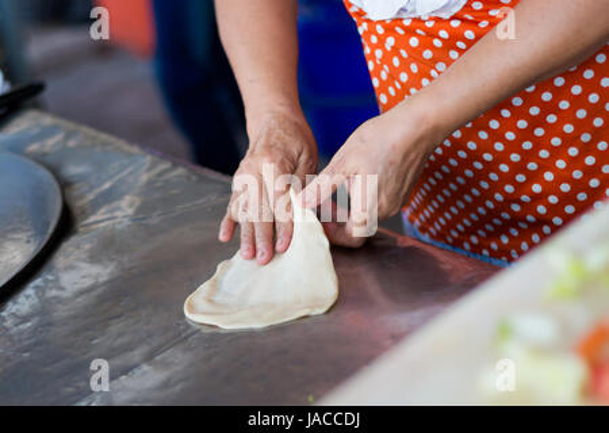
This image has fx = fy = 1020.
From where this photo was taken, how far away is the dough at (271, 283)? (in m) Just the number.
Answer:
1.090
